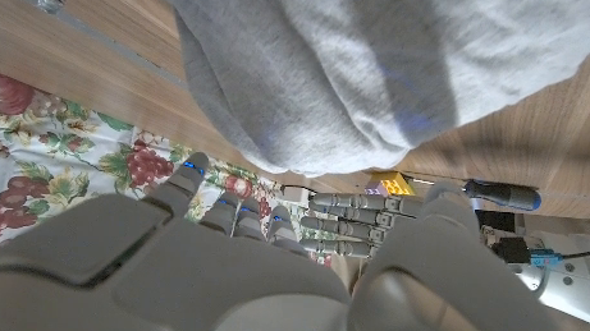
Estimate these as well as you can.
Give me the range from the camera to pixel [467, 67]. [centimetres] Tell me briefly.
Pixel [467, 67] appears at a camera distance of 9.8 cm.
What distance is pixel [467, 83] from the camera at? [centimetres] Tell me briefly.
From the lens, pixel [467, 83] is about 10.3 cm away.
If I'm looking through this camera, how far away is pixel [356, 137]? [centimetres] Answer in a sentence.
Seen from the camera, pixel [356, 137] lies at a depth of 13.2 cm.
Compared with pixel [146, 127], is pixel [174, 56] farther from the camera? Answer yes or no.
No.
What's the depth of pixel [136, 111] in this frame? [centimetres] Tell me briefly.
Pixel [136, 111] has a depth from the camera of 45.1 cm.
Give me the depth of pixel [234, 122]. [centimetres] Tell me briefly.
The image puts pixel [234, 122] at a depth of 18.3 cm.
